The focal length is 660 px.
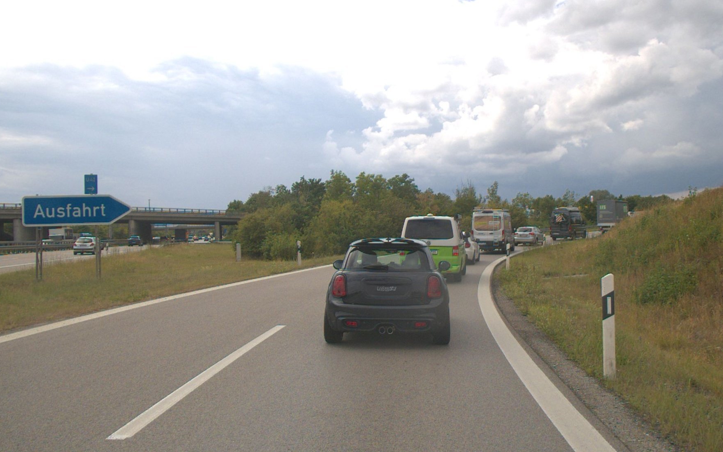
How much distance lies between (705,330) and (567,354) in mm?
4155

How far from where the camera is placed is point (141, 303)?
13919 millimetres

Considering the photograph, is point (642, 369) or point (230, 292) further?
point (230, 292)

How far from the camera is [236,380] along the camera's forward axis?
7066 millimetres

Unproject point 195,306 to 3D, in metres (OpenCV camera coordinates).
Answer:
(-3.35, 1.55, 13.41)

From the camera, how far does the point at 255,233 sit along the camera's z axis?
5503 cm

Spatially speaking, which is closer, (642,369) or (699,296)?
(642,369)

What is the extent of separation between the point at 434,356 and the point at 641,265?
12912 mm

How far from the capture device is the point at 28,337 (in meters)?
9.55

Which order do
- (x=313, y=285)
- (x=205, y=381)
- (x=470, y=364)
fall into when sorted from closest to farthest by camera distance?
1. (x=205, y=381)
2. (x=470, y=364)
3. (x=313, y=285)

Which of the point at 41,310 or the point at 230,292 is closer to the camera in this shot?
the point at 41,310

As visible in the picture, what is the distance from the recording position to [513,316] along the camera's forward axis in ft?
41.2

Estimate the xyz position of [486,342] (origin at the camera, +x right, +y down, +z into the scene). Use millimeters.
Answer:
(1759, 1562, 9243)

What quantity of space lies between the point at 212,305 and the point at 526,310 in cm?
636

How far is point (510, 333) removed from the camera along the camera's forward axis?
32.8 feet

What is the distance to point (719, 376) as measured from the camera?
7634mm

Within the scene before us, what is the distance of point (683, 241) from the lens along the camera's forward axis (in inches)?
694

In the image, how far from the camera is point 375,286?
340 inches

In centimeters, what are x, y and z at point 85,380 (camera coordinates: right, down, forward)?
(-282, 151, 685)

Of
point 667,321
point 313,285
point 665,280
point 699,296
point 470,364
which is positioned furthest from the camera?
point 313,285

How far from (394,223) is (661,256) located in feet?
121

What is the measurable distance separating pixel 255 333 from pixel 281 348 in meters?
1.34

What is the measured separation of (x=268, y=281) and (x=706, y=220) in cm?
1290
